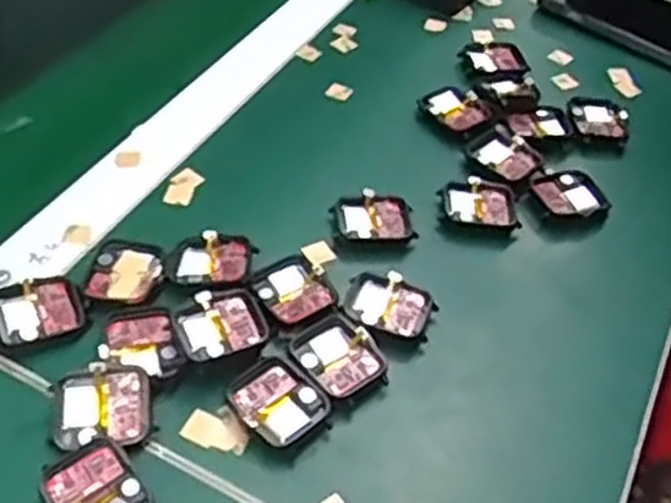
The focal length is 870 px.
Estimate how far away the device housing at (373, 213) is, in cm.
50.8
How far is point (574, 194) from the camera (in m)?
0.534
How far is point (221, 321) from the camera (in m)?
0.426
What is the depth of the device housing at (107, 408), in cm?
39.5
